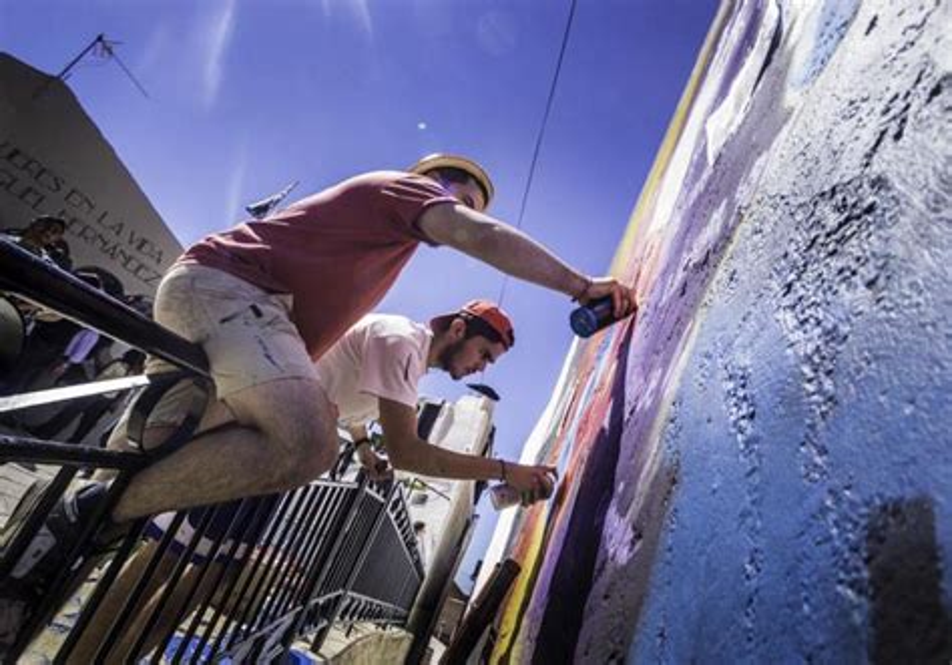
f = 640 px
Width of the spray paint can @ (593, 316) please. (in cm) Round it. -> 7
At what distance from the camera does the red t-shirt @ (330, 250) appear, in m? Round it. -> 1.54
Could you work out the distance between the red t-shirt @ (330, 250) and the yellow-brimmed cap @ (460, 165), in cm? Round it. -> 65
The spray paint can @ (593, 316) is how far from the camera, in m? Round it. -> 1.64
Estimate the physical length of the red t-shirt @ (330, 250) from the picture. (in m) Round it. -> 0.68
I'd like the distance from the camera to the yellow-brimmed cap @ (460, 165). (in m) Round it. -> 2.01
